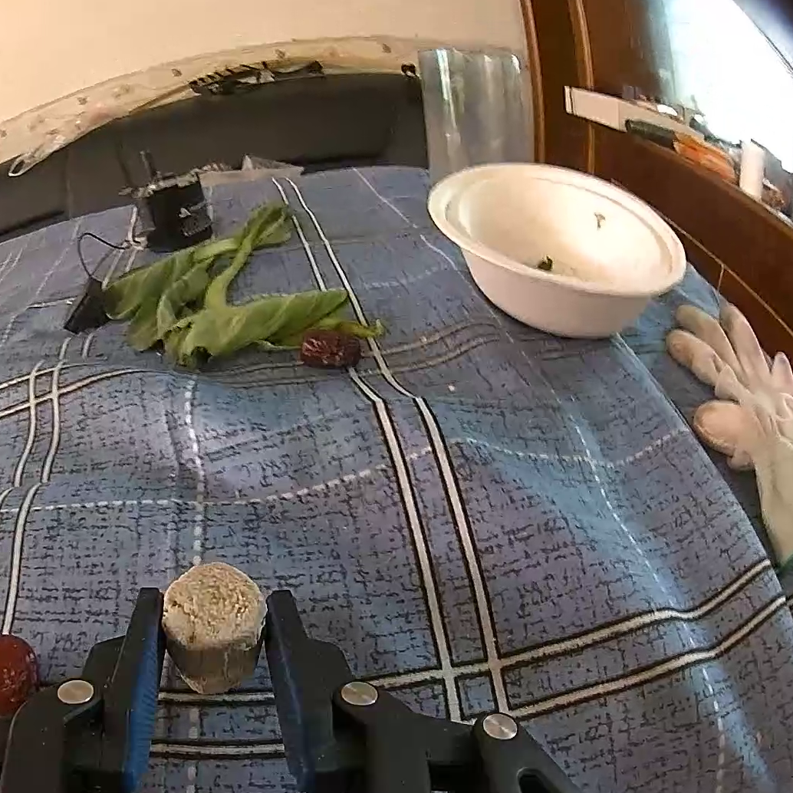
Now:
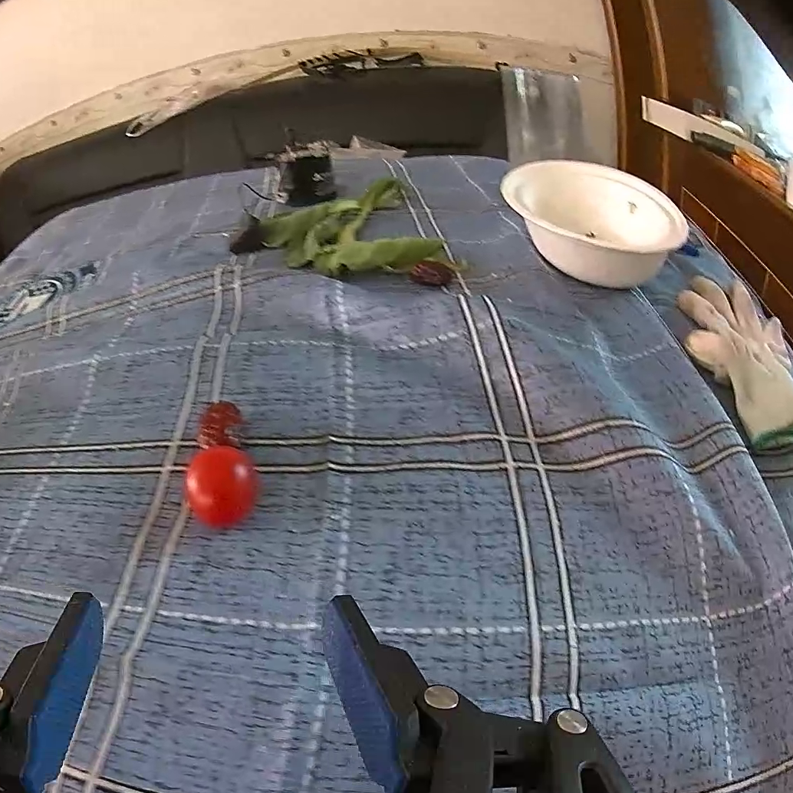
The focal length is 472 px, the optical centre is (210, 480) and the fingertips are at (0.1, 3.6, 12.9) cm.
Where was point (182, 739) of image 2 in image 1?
out of view
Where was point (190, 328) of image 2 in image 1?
out of view
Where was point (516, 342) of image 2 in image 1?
[472, 487]
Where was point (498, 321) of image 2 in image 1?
[440, 445]
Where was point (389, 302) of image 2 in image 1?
[265, 414]
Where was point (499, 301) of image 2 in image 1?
[439, 401]
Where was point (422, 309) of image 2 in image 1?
[314, 429]
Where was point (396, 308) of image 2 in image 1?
[273, 429]
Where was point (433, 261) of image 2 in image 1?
[334, 326]
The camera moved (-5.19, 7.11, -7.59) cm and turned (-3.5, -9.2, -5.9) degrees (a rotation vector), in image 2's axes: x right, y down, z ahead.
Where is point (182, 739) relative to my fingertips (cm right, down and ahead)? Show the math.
Same point in image 1: out of view, so can't triangulate
Depth by eye ~ 13.7 cm
Right of the camera ~ -0.9 cm
Down from the camera ~ 8.4 cm
From the fingertips = (right, down, depth) - fingertips = (-0.9, 8.4, 13.7) - (0.1, 3.6, 12.9) = (-1.0, 4.8, 0.8) cm
Between the fingers? no
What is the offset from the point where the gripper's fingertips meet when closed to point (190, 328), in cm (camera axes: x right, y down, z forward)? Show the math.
Same point in image 1: out of view, so can't triangulate
Depth by eye ~ 29.1 cm
Right of the camera ~ -1.2 cm
Down from the camera ~ -9.7 cm
From the fingertips = (right, down, depth) - fingertips = (-1.2, -9.7, 29.1) - (0.1, 3.6, 12.9) = (-1.3, -13.3, 16.2) cm
Between the fingers? no
